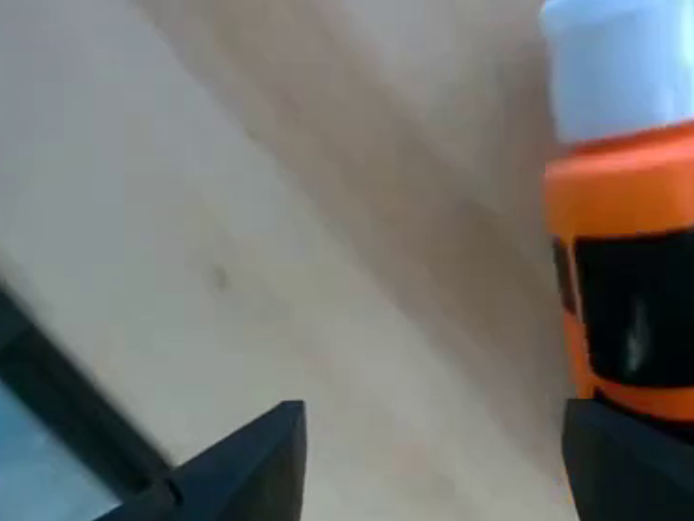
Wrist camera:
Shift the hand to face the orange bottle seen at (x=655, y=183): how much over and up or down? 2.7 centimeters to the right and 4.5 centimeters up
